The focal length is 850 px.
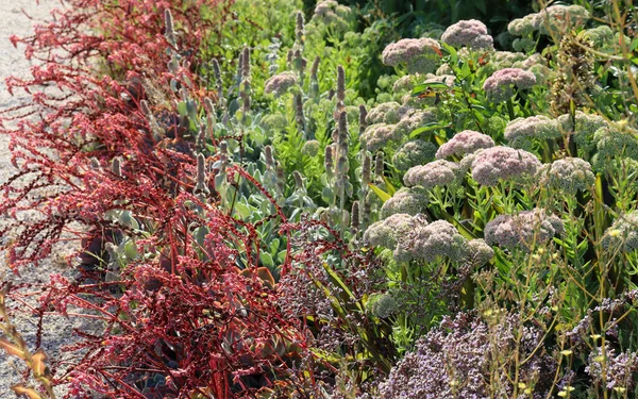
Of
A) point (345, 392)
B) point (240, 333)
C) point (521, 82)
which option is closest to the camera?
point (345, 392)

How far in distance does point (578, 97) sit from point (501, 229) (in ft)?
3.46

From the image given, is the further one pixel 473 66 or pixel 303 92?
pixel 303 92

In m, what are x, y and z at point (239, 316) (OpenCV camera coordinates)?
(-0.27, 0.40, 2.94)

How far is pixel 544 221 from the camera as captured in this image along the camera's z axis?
2689 mm

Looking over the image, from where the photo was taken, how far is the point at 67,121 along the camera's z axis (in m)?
6.05

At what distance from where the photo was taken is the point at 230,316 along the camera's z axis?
9.30ft

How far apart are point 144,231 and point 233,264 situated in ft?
2.89

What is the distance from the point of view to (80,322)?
389cm

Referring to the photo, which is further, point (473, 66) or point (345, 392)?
point (473, 66)

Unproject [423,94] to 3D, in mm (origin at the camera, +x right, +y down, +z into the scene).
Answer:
(494, -497, 4031)

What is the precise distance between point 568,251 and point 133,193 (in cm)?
167

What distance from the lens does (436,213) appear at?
3535 millimetres

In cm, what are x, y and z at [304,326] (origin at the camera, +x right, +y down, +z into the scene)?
(-5, 45, 304)

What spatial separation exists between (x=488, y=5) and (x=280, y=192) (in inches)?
108

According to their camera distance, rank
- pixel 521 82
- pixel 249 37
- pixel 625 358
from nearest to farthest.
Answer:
pixel 625 358, pixel 521 82, pixel 249 37

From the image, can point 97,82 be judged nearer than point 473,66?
No

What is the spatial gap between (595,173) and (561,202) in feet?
2.02

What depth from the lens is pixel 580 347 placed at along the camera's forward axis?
2.51 metres

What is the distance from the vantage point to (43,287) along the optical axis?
3230 millimetres

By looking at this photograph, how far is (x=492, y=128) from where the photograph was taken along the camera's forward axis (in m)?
3.86

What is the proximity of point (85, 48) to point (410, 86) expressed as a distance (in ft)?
8.27

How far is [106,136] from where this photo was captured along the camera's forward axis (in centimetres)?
477
